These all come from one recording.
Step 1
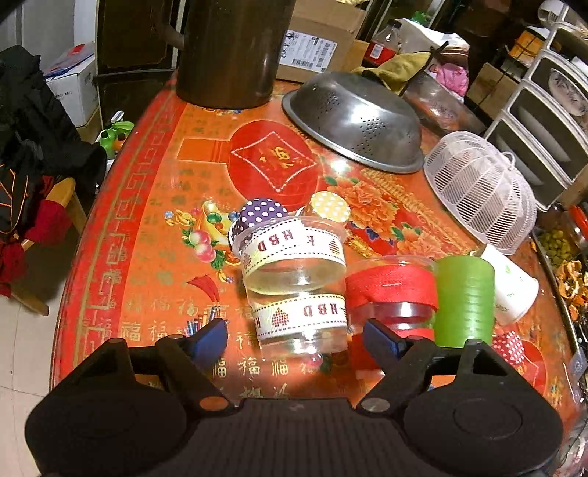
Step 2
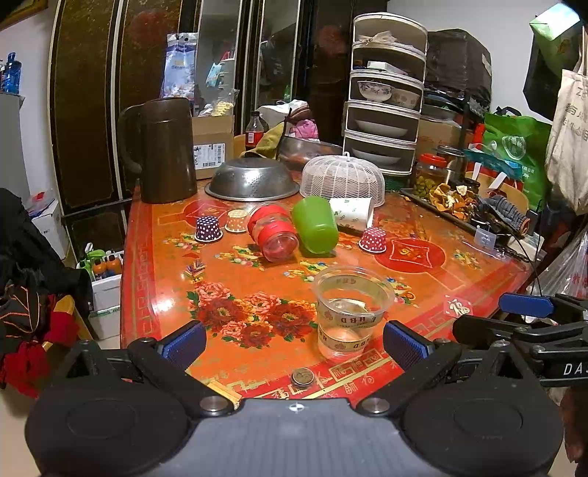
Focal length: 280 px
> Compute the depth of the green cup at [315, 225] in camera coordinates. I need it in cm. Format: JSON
{"answer_cm": 41.2}
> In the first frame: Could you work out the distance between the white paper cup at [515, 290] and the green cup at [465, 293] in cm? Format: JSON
{"answer_cm": 10.6}
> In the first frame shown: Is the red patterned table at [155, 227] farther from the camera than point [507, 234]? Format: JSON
{"answer": false}
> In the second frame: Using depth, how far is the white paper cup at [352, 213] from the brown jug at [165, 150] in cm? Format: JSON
{"answer_cm": 45.4}
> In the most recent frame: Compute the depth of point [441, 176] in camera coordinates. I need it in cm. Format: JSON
{"answer_cm": 68.3}
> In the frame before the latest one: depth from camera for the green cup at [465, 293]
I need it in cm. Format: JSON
{"answer_cm": 18.1}
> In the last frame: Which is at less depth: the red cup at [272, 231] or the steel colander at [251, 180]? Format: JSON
{"answer": "red cup"}
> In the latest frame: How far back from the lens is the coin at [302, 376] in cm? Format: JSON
{"answer_cm": 24.3}
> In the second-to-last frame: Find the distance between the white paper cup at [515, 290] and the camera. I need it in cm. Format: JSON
{"answer_cm": 21.6}
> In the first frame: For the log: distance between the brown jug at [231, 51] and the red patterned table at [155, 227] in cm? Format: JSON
{"answer_cm": 26.1}
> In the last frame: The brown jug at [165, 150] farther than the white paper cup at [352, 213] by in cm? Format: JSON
{"answer_cm": 7.4}
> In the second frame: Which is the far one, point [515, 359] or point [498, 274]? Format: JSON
{"answer": "point [498, 274]"}
